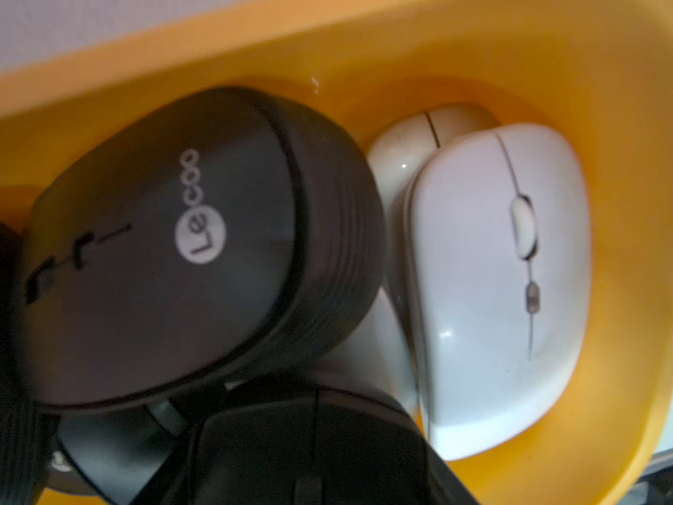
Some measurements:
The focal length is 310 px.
Input: Please find the distance between the white mouse at (497, 213) and the gripper's fingertips.
Output: 8.7 centimeters
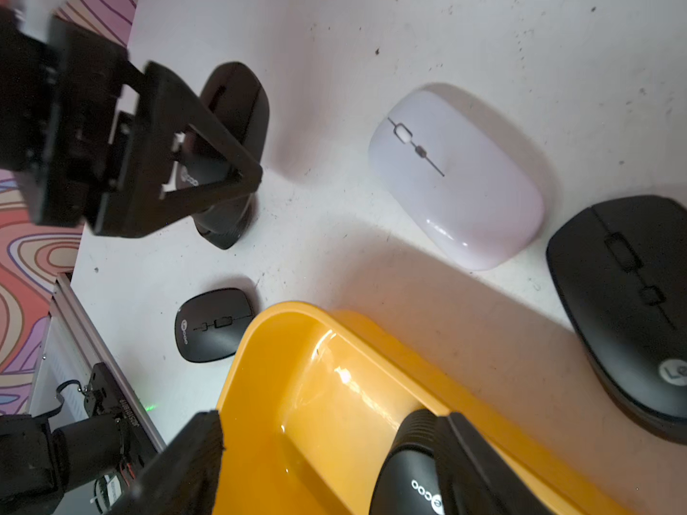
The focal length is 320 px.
Input: Please find the distance between the black mouse at (213, 319) and the gripper's fingertips.
Output: 21.6 centimeters
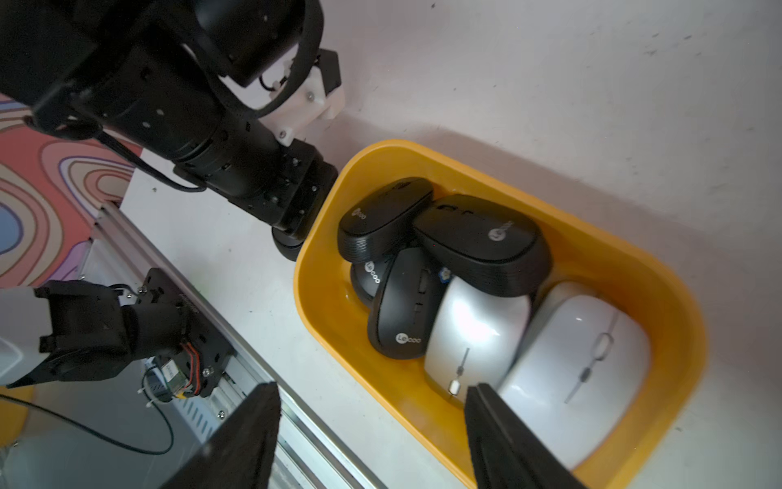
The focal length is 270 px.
Input: Please find the distance between the white mouse at (571, 386) and the gripper's fingertips.
Output: 14.2 centimeters
